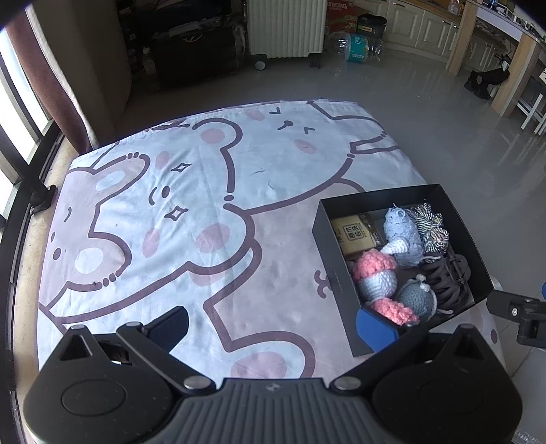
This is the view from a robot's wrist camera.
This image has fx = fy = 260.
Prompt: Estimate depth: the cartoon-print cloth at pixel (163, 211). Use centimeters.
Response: 36.1 cm, roughly.

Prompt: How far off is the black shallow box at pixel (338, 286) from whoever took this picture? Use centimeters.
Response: Somewhere near 28.0 cm.

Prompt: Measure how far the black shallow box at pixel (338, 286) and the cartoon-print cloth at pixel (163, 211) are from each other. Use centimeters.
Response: 27.2 cm or so.

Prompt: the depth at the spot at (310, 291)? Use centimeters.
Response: Maybe 30.3 cm.

